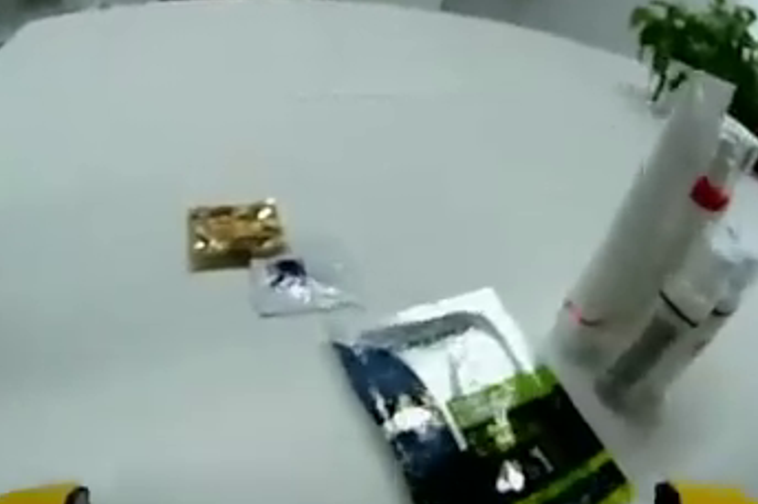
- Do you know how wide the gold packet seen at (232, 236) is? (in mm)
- 65 mm
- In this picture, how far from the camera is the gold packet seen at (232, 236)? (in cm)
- 30.4 cm
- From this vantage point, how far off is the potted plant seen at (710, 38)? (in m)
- 0.666 m
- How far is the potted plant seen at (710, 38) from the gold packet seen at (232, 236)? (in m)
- 0.977 m
